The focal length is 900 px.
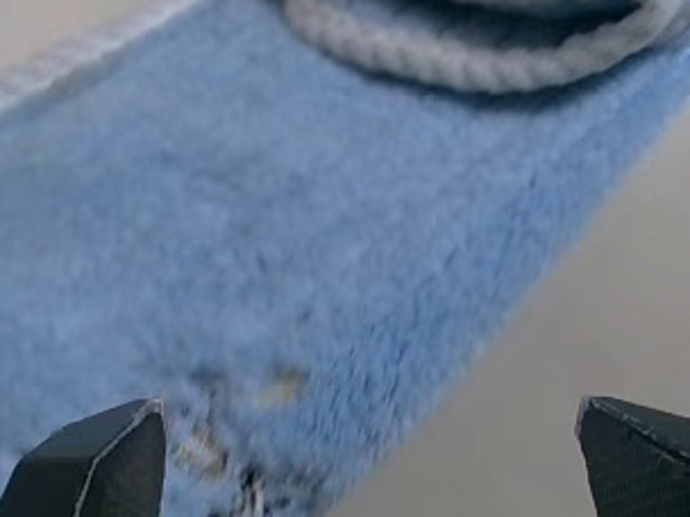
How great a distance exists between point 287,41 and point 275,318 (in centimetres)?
8.8

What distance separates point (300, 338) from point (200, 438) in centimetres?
2.4

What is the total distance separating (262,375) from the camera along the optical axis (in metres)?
0.137

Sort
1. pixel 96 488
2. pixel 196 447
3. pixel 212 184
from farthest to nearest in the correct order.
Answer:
pixel 212 184 → pixel 196 447 → pixel 96 488

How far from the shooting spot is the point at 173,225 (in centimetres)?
16.2

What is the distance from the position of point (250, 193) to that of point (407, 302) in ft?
0.127

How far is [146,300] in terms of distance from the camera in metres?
0.147

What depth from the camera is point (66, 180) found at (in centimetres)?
17.1

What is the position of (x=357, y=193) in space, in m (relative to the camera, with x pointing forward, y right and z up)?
(0.170, 0.002, 0.012)

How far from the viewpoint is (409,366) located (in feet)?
0.470

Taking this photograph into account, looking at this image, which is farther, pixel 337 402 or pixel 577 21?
pixel 577 21

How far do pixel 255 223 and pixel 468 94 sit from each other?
2.34 inches

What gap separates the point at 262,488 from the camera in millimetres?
125

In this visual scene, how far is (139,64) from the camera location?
0.665 ft

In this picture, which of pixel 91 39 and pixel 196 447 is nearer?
pixel 196 447

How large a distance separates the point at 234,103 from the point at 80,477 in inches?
5.09

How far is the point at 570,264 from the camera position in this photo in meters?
0.169

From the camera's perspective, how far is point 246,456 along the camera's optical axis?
127 millimetres

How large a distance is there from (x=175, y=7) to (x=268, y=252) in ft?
0.303

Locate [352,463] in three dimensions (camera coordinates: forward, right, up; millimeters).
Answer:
(131, 1, -30)

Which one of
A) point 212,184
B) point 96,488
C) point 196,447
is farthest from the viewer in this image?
point 212,184

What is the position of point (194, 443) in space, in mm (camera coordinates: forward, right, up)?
(128, -22, -27)

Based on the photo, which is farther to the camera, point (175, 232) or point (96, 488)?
point (175, 232)
